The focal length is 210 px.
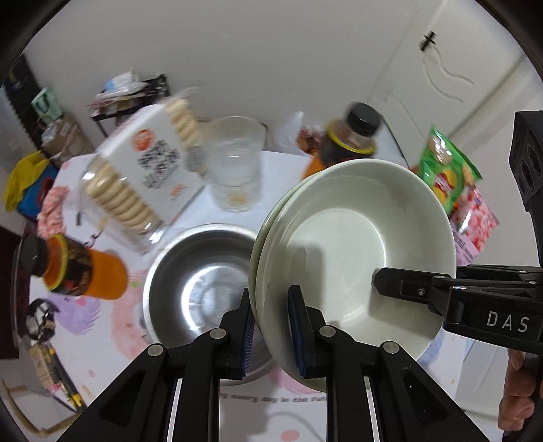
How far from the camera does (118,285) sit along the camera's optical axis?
22.8cm

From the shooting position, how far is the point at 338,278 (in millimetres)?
134

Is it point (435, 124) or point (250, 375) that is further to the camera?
point (435, 124)

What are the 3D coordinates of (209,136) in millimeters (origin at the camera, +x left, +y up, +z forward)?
(69, 110, 198)

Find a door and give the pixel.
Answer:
[451,78]

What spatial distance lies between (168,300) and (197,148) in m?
0.198

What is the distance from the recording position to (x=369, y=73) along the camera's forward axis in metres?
0.576

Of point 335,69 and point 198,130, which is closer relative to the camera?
point 198,130

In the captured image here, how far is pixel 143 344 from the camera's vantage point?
227 mm

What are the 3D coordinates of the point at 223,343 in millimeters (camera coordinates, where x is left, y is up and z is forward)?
(19, -40, 71)

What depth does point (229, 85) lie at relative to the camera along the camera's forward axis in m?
0.696

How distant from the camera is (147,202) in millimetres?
217

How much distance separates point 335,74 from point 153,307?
0.923 meters

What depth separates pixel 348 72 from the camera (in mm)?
598

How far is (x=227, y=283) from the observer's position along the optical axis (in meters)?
0.265

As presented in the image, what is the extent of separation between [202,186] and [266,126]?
2.587 ft

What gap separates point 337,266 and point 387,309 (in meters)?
0.052

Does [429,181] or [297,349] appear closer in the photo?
[297,349]
